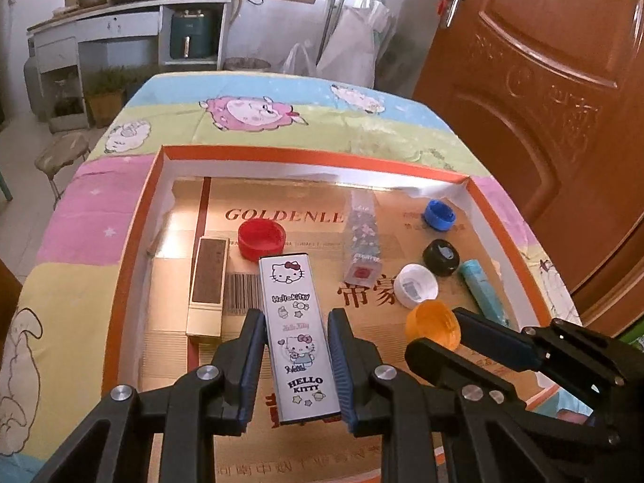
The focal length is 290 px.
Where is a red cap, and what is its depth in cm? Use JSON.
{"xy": [259, 237], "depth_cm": 18.3}
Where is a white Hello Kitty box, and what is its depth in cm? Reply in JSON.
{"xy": [301, 367], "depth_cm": 10.8}
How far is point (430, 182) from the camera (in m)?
0.27
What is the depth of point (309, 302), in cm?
12.6
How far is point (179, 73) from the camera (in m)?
0.41
